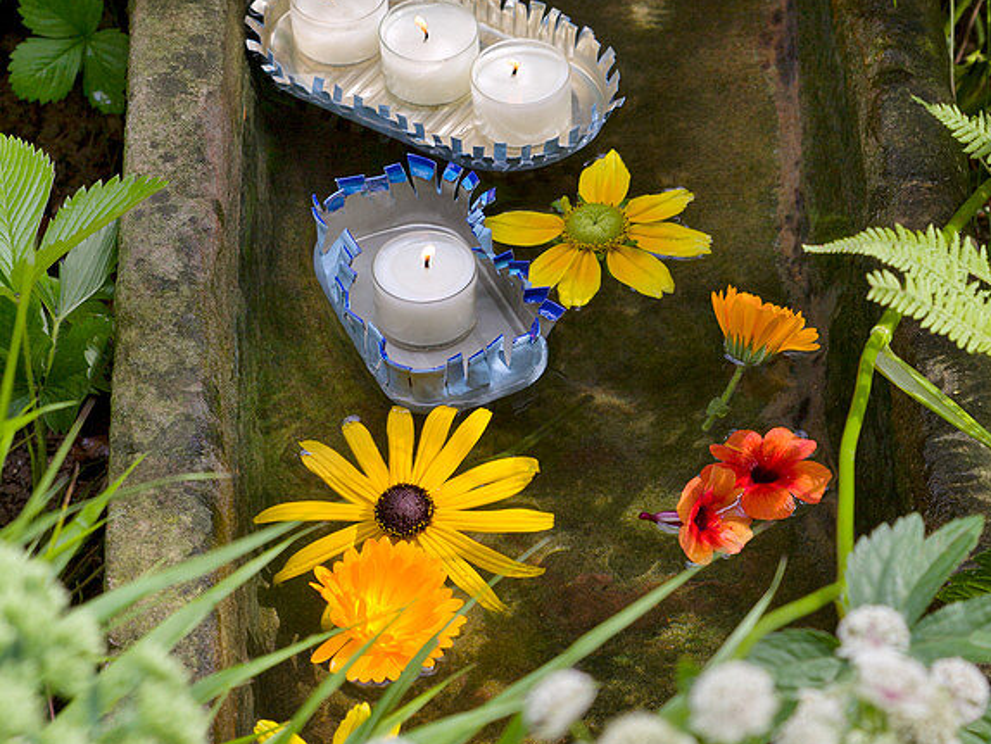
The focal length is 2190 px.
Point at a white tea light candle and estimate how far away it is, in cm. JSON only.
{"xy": [423, 287], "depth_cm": 76.3}
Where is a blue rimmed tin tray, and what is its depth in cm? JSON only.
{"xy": [437, 121], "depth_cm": 83.0}
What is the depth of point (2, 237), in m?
0.71
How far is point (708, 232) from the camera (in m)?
0.81
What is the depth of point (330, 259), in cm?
78.2
